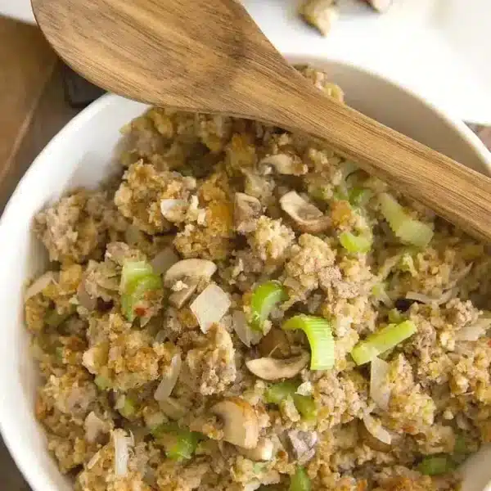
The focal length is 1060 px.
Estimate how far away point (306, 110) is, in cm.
40.2
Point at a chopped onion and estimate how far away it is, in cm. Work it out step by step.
Location: (380, 383)
Edge pixels: (377, 358), (384, 410)
Span in pixels = sqrt((384 - 377)^2 + (410 - 358)^2) = 52 px
Physical span: about 2.0 cm
Depth = focal length * physical span / span in pixels = 1060 * 2.0 / 52 = 40.8 cm
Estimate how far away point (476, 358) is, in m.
0.41
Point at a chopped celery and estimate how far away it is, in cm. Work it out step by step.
Location: (382, 341)
Edge pixels: (353, 358), (413, 323)
Span in pixels = sqrt((413 - 353)^2 + (358 - 323)^2) = 69 px
Physical span: about 2.7 cm
Depth = focal length * physical span / span in pixels = 1060 * 2.7 / 69 = 41.5 cm
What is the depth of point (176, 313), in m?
0.41
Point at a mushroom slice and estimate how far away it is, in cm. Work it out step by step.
Location: (277, 367)
Edge pixels: (249, 370), (308, 362)
Span in pixels = sqrt((308 - 249)^2 + (370 - 362)^2) = 60 px
Physical span: about 2.2 cm
Depth = focal length * physical span / span in pixels = 1060 * 2.2 / 60 = 38.9 cm
